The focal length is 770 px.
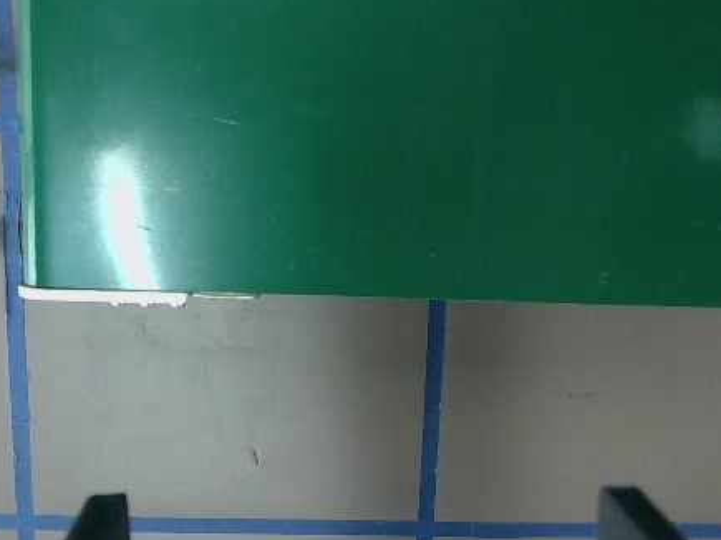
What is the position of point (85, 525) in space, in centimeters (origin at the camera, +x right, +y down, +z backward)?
(-4.7, 4.3, -13.0)

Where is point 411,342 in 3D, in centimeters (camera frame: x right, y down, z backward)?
(2.9, 4.2, -45.2)

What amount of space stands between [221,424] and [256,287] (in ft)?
0.407

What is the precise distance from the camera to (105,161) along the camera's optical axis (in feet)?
1.143

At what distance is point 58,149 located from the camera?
13.57 inches

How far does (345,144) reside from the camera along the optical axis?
1.173 feet

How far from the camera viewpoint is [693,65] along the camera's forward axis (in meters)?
0.363

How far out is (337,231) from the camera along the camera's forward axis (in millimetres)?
366

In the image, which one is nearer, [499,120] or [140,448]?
[499,120]

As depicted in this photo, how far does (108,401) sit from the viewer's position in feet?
1.461

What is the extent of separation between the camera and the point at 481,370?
18.06 inches

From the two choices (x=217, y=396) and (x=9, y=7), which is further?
(x=217, y=396)

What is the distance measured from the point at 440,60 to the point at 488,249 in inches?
3.63

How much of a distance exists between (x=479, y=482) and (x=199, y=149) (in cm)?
26.5

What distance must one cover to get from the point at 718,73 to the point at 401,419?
0.249 meters

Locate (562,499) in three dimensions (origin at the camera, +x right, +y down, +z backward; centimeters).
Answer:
(12.1, 13.8, -48.2)

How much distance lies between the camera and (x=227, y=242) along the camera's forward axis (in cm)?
36.2

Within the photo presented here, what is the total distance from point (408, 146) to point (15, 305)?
243 millimetres

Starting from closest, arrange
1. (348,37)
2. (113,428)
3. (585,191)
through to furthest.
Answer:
(348,37) → (585,191) → (113,428)

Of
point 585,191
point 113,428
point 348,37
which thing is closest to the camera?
point 348,37

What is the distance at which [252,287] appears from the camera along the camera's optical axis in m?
0.367

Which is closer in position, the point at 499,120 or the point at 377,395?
the point at 499,120

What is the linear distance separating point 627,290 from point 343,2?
19.3cm
